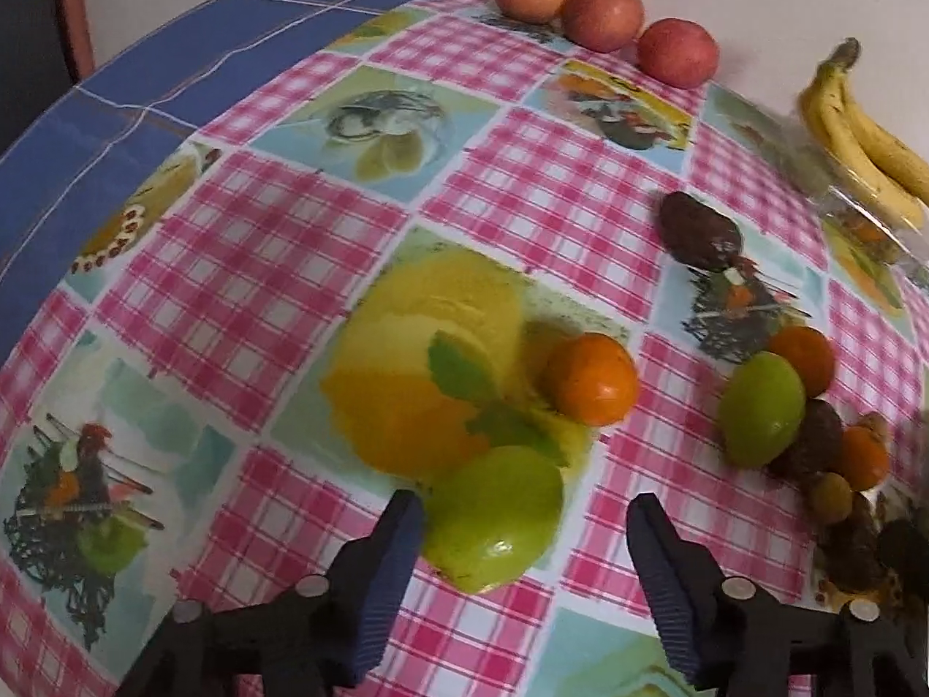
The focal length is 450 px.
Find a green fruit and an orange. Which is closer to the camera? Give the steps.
Green fruit: pixel (495, 514), depth ≈ 12.4 cm
Orange: pixel (592, 379), depth ≈ 15.6 cm
Depths: 12.4 < 15.6
Closer: green fruit
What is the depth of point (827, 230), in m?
0.294
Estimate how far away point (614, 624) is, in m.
0.147
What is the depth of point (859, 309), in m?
0.255
